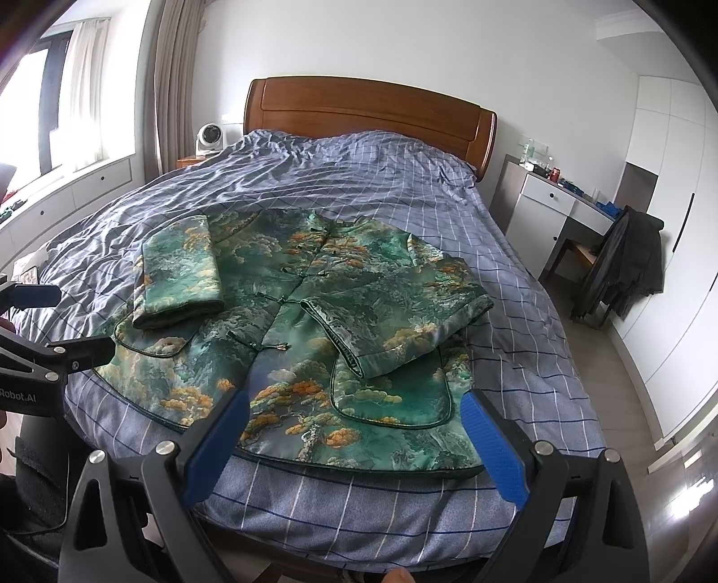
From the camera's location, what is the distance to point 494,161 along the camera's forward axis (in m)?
1.650

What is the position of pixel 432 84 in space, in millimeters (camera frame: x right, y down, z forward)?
(553, -1573, 1385)

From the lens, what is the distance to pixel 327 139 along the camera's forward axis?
1.531 m

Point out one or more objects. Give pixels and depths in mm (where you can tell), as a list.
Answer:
- wooden headboard (368,107): 1498 mm
- white desk (565,202): 1287 mm
- dark garment (628,265)

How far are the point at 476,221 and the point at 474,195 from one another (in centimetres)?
38.4

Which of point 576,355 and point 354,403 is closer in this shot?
point 354,403

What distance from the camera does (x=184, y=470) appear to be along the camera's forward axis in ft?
0.199

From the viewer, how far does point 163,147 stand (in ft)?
5.311

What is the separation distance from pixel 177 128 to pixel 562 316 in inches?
134.86

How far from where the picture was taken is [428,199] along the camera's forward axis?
1.045 metres

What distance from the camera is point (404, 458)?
0.766ft

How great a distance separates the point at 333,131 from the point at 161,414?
1.928 m

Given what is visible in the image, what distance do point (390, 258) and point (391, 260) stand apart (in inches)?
0.46

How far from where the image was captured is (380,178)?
1216 millimetres

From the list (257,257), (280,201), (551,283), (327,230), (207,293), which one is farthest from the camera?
(551,283)

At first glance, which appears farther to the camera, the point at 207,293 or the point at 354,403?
the point at 207,293

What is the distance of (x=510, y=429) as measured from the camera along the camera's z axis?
0.082 m

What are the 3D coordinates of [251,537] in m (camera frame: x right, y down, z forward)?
(-0.108, 0.240, 0.202)
